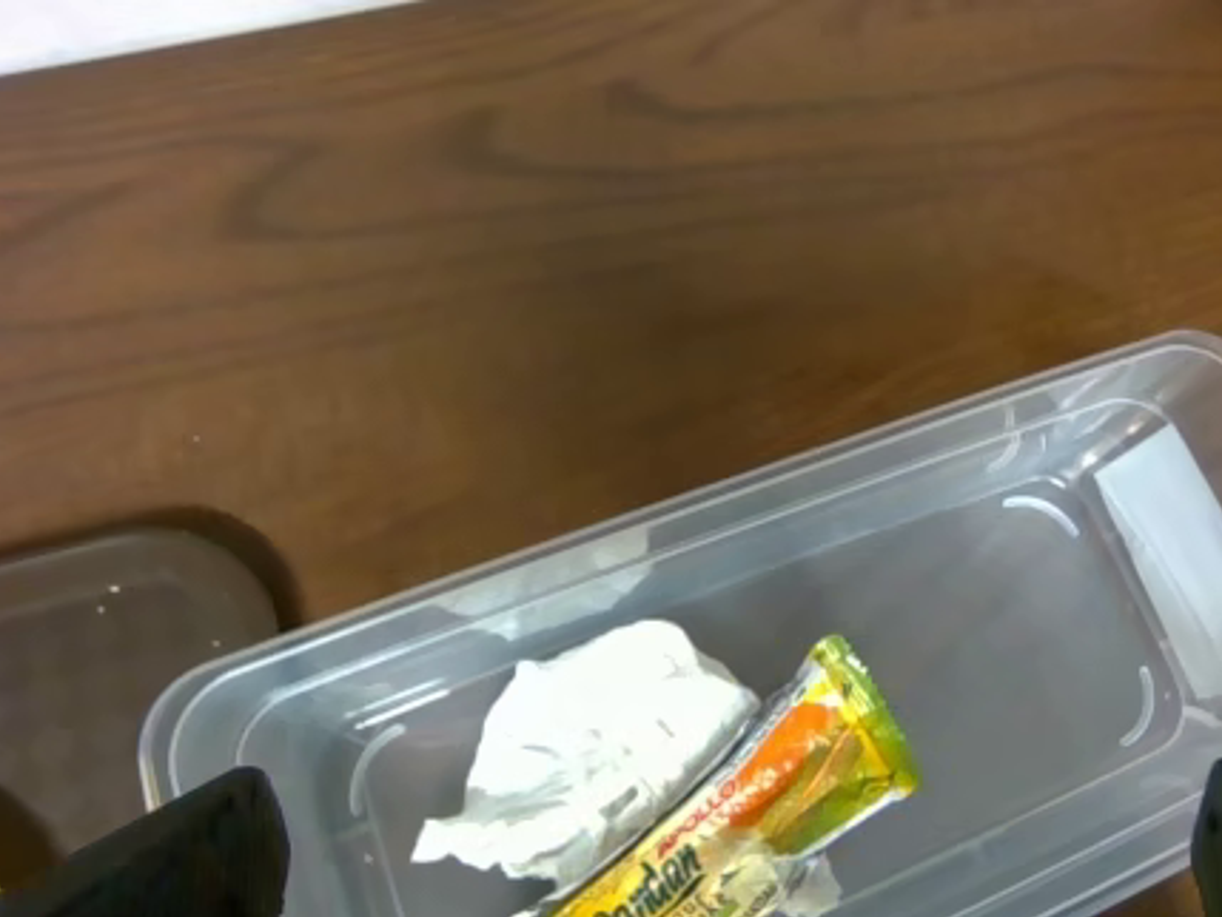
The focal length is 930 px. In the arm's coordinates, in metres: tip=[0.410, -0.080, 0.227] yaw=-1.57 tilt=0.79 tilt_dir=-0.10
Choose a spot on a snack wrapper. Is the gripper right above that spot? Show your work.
Snack wrapper: pixel (816, 770)
Spot straight below the gripper: (658, 849)
Offset right in the picture ≈ 0.047 m
Offset up in the picture ≈ 0.023 m
Picture right, in the arm's axes = (cos(yaw), sin(yaw)) = (cos(-1.57), sin(-1.57)) = (0.001, -1.000)
Picture up, in the arm's axes = (-sin(yaw), cos(yaw)) = (1.000, 0.001)
Move = offset right × picture right + offset up × picture up = 0.047 × (0.001, -1.000) + 0.023 × (1.000, 0.001) = (0.023, -0.047) m
Target = tip + move = (0.410, -0.080) + (0.023, -0.047) = (0.433, -0.127) m
Distance to move = √(0.023² + (-0.047)²) = 0.052 m
Lined up (within 0.02 m)? 0.052 ≥ 0.02, so no
